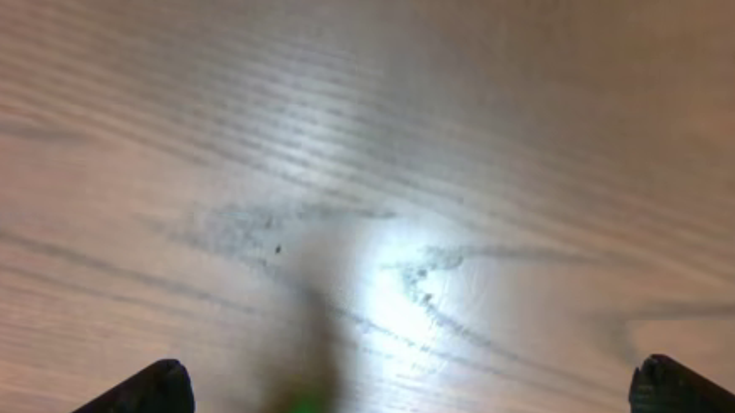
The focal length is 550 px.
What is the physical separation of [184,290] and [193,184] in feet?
0.204

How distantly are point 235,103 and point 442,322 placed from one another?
153 mm

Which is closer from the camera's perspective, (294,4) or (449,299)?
(294,4)

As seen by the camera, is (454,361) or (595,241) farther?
(454,361)

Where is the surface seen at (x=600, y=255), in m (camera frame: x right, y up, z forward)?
(0.117, -0.025, 0.266)

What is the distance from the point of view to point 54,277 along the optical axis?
0.964ft

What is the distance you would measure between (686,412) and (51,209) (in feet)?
0.930

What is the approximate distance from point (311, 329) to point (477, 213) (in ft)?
0.363

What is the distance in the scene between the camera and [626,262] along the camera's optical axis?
267mm

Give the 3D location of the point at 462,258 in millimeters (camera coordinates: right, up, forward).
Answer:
(48, -26, 273)

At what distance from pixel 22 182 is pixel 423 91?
0.193 m

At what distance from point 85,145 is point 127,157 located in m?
0.019

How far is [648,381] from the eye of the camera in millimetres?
85

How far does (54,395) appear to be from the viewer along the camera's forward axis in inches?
13.06

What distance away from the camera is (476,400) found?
315 millimetres

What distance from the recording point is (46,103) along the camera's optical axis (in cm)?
25.1

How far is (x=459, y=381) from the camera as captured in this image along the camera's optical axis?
31.0cm

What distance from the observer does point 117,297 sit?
297mm

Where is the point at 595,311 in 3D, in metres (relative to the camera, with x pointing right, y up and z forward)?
(0.121, -0.055, 0.282)

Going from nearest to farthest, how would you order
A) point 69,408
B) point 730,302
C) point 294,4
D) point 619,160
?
point 294,4, point 619,160, point 730,302, point 69,408

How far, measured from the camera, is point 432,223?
0.265 m

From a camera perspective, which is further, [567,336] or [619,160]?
[567,336]

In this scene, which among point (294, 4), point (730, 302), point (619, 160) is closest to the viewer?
point (294, 4)
